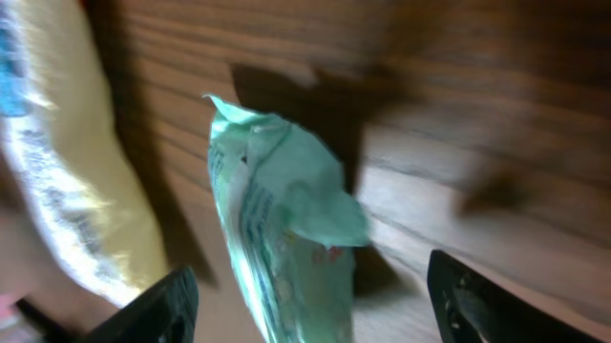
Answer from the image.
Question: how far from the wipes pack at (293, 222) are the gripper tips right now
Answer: My estimate: 1.9 cm.

